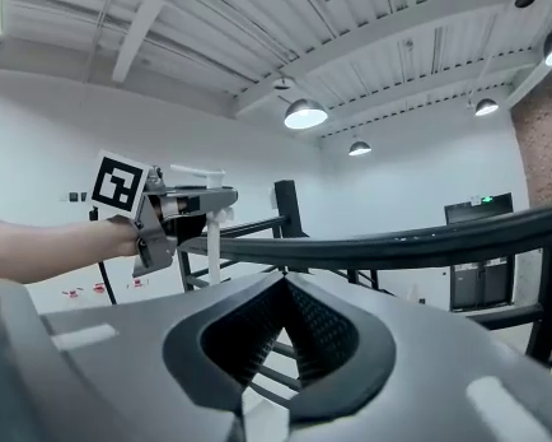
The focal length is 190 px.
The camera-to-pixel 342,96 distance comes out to 3.1 metres.
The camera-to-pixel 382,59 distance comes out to 2.0 metres.
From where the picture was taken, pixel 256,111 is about 3.3 metres away.
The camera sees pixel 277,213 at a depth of 3.8 metres.
